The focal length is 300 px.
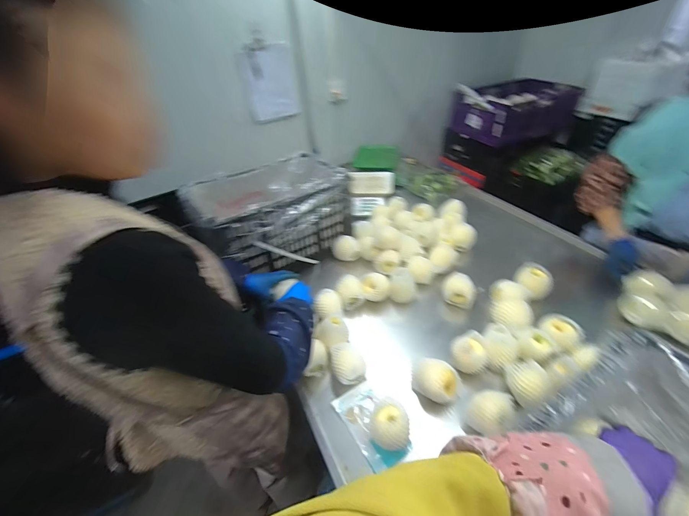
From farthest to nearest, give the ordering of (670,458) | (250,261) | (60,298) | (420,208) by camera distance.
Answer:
1. (420,208)
2. (250,261)
3. (670,458)
4. (60,298)

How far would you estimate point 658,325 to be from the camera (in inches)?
29.22

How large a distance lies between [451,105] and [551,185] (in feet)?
2.40

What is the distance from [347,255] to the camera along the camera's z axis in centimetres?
107.4

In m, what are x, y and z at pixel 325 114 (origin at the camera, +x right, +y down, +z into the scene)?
(-0.097, -0.734, 1.519)

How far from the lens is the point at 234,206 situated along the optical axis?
114.0 centimetres

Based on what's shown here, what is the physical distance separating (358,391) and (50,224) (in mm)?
651

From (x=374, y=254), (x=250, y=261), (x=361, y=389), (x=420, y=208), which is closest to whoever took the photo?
(x=361, y=389)

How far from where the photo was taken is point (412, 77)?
154.6cm

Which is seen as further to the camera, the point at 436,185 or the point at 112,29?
the point at 436,185

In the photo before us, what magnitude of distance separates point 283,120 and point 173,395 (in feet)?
4.36

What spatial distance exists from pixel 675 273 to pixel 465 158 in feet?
3.88

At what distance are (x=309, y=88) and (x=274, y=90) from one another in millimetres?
172

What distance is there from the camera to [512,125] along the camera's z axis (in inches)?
59.02

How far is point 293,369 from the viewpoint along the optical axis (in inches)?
21.67

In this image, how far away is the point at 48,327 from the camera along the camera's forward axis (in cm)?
32.0

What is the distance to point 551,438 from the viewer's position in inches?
13.76

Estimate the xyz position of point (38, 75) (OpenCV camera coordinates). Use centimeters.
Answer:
(-33.4, -19.9, 32.5)

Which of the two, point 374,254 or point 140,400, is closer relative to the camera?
point 140,400

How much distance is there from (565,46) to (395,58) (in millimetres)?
880

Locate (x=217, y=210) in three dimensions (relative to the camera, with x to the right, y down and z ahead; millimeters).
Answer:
(-463, -173, 1088)

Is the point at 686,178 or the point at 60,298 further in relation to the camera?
the point at 686,178

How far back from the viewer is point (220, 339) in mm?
487
